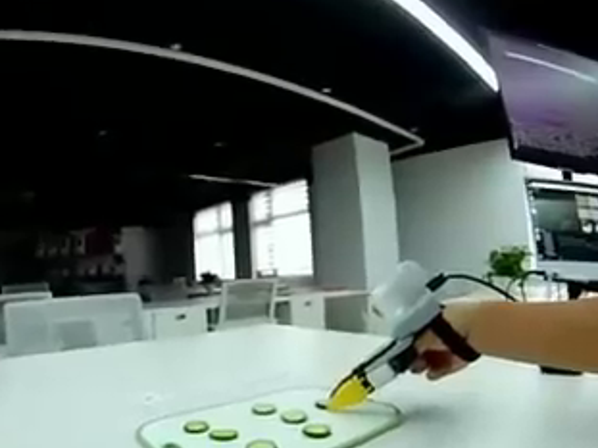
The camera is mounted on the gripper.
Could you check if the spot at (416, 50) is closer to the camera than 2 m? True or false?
False.
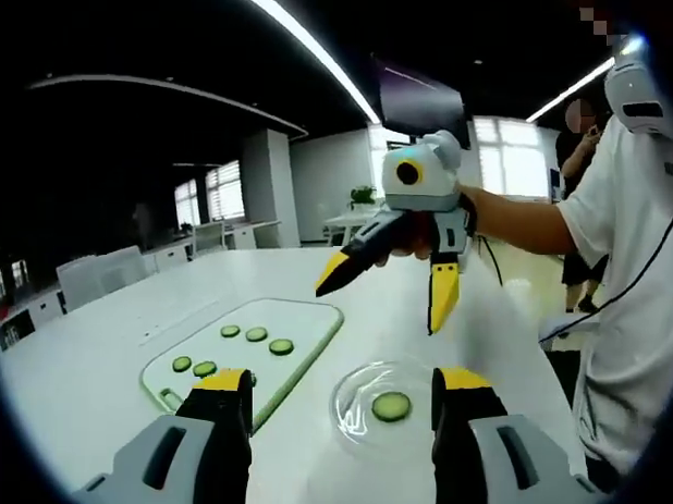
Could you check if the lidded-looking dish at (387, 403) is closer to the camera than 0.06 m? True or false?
False.
